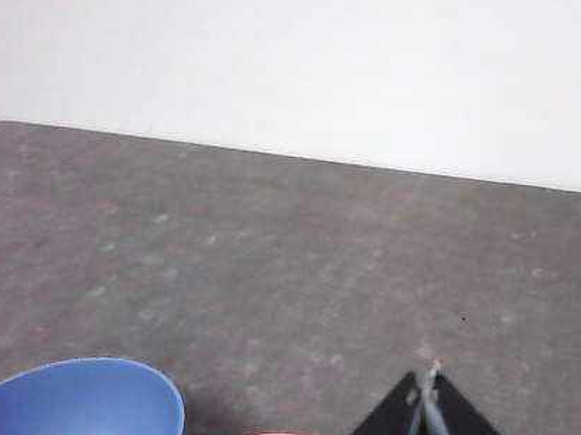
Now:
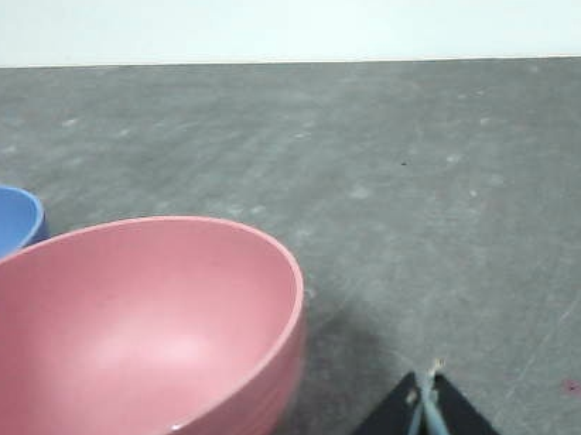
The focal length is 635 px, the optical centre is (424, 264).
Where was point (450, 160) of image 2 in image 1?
[505, 320]
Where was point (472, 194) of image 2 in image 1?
[525, 368]
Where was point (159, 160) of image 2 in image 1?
[246, 282]
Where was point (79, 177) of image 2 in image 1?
[177, 294]
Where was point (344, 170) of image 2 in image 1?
[411, 319]
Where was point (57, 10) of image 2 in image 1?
[149, 90]
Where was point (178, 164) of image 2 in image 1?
[264, 290]
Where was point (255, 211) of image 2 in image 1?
[334, 361]
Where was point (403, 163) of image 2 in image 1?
[463, 317]
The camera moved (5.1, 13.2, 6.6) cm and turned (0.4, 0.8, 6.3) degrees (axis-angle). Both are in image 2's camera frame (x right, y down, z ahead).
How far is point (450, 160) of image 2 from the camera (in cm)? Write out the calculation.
In image 1: (505, 320)
Lens distortion: small
Corrected for the turn = (505, 320) rotated by (-0.4, -0.8, -6.3) degrees = (502, 316)
Disparity in y = 316 - 160 = 156 px
Pixels from centre = 316 - 264 = 52 px
Depth = (focal length × move down - pixels from centre × move ahead) / disparity = (635 × 13.2 - 52 × 6.6) / 156 = (8382 - 343.2) / 156 = 8038.8 / 156 = 51.5 cm
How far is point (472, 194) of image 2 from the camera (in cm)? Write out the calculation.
In image 1: (525, 368)
Lens distortion: small
Corrected for the turn = (525, 368) rotated by (-0.4, -0.8, -6.3) degrees = (527, 361)
Disparity in y = 361 - 194 = 167 px
Pixels from centre = 361 - 264 = 97 px
Depth = (focal length × move down - pixels from centre × move ahead) / disparity = (635 × 13.2 - 97 × 6.6) / 167 = (8382 - 640.2) / 167 = 7741.8 / 167 = 46.4 cm
